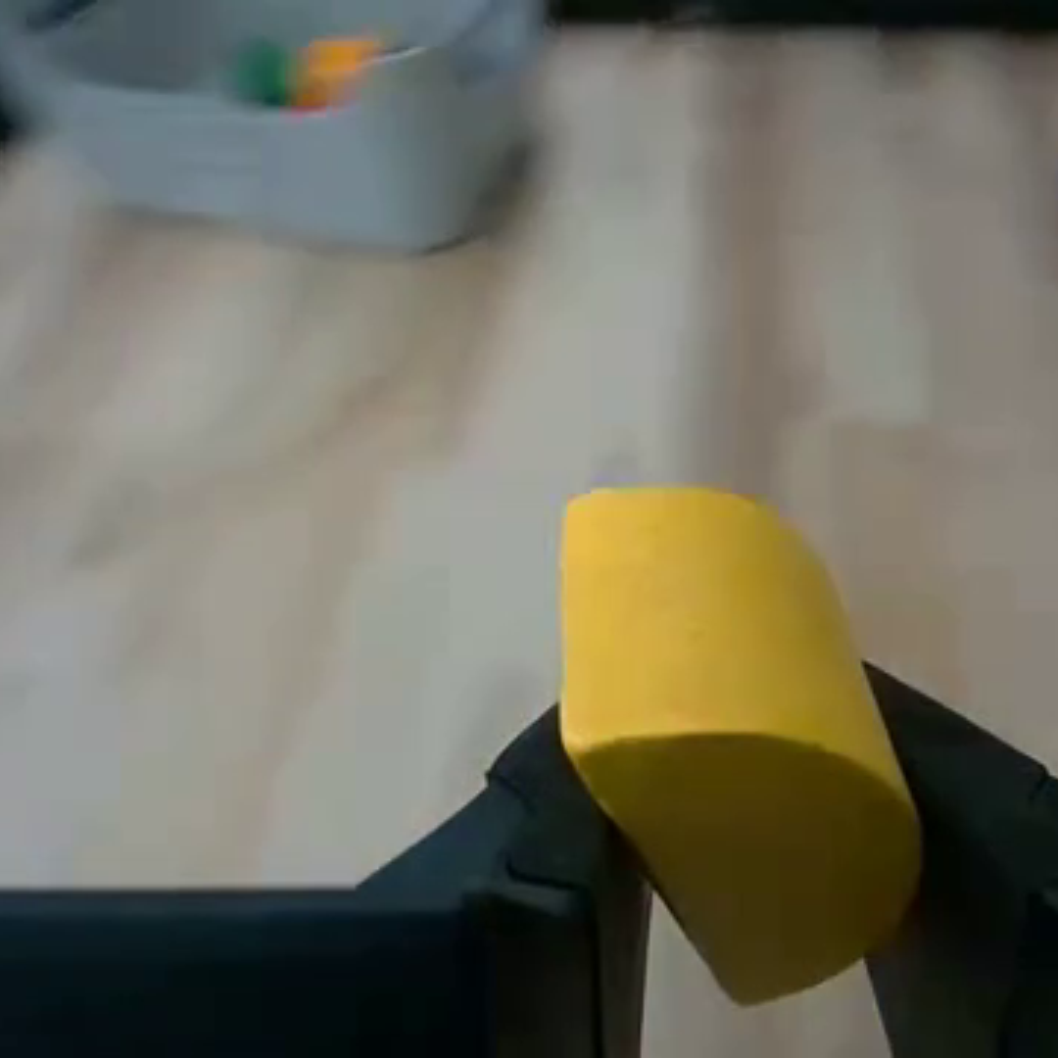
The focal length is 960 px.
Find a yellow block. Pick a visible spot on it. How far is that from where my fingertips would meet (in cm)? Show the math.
Where the fingertips would meet: pixel (735, 703), depth ≈ 11.0 cm
Yellow block: pixel (718, 715), depth ≈ 7.1 cm
Forward = object depth - fingertip depth = 7.1 - 11.0 = -3.9 cm
Right of the fingertips ≈ -0.5 cm
Down from the fingertips ≈ -0.6 cm
Straight-line distance = √(forward² + right² + down²) = √((-3.9)² + (-0.5)² + (-0.6)²) = 4.0 cm
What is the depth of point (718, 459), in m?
0.31
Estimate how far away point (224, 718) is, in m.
0.25
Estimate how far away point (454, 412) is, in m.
0.32
